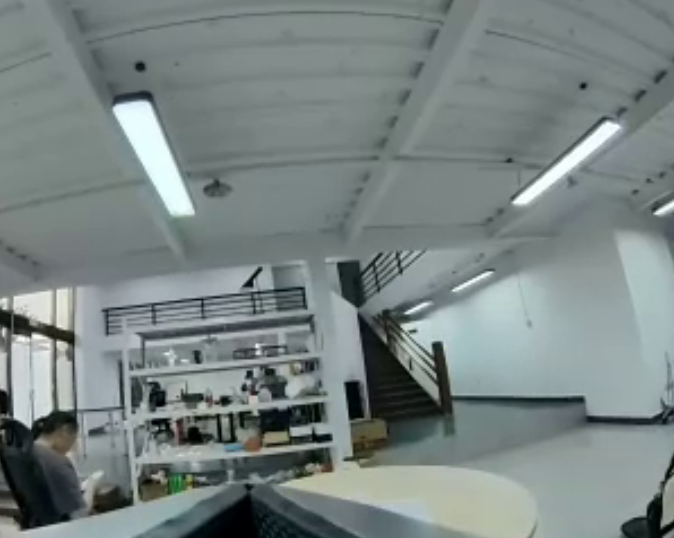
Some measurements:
Q: Depth to the surface at (x=109, y=66), please. (in centimetres)
A: It's 147 centimetres away.
Q: distance from camera to the surface at (x=166, y=111), in centimetres?
A: It's about 191 centimetres away.
Q: How far is the surface at (x=84, y=227) from where the picture was taken, in centimetres?
A: 278 centimetres, roughly.
